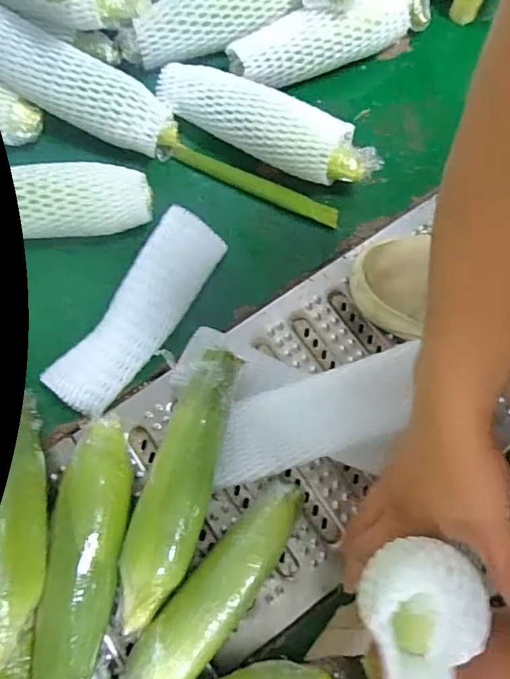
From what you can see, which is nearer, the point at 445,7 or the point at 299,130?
the point at 299,130

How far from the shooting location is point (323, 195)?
542 millimetres

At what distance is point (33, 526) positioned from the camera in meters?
0.37

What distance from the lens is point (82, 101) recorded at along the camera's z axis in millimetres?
511

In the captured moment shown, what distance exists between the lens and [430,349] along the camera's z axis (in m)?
0.29

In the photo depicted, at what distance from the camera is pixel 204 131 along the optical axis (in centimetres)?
54.7

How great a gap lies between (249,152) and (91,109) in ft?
0.56

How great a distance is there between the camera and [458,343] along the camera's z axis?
282mm

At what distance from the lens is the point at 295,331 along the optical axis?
1.624ft

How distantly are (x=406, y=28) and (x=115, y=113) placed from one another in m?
0.35

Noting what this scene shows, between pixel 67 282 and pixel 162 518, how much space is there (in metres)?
0.26

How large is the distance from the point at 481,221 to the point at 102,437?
328 mm

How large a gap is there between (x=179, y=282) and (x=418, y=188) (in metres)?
0.28

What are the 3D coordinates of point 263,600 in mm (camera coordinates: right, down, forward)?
(7, 228, 432)

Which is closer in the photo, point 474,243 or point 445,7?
point 474,243

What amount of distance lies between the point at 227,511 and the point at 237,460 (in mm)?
50

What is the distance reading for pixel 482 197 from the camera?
0.850 ft

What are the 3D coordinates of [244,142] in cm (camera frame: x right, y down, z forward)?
(-1.1, -20.8, 52.4)

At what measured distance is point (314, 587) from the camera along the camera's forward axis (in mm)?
437

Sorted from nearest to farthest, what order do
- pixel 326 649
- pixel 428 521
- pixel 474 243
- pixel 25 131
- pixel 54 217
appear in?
pixel 474 243 < pixel 428 521 < pixel 326 649 < pixel 54 217 < pixel 25 131

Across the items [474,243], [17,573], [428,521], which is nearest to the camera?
[474,243]

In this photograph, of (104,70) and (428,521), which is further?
(104,70)

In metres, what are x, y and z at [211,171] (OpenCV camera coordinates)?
(-0.048, -0.186, 0.546)
